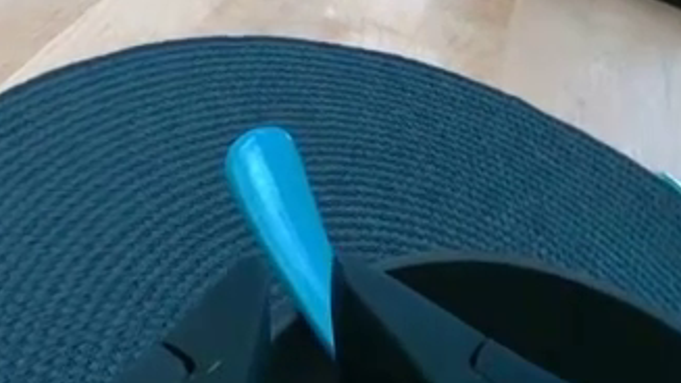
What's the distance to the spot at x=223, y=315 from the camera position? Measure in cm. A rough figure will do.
I'd estimate 8 centimetres.
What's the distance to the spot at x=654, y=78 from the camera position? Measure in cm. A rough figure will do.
I'd estimate 41 centimetres.
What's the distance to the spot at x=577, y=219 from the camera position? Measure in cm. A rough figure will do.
I'd estimate 30 centimetres.
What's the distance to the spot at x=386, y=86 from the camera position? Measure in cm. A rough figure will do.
I'd estimate 32 centimetres.
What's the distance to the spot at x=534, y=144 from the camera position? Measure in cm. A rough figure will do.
I'd estimate 32 centimetres.
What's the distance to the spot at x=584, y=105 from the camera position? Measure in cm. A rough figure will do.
I'd estimate 37 centimetres.
